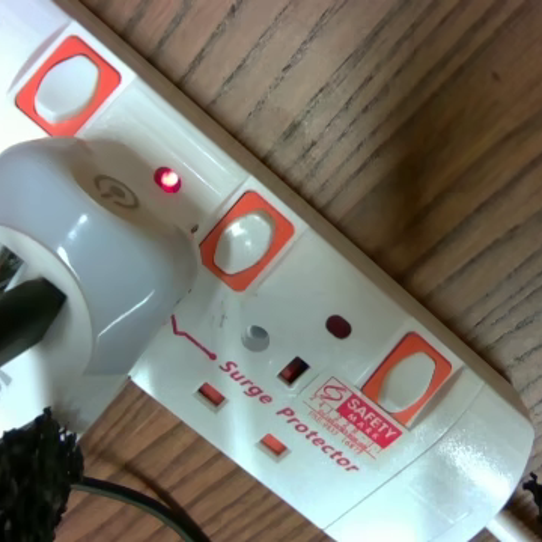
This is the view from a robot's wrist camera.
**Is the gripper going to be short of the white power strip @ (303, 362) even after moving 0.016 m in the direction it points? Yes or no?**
yes

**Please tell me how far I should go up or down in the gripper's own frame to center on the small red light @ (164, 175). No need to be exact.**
4 cm up

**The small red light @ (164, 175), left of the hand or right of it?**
left

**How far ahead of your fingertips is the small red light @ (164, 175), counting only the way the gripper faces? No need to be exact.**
4 cm

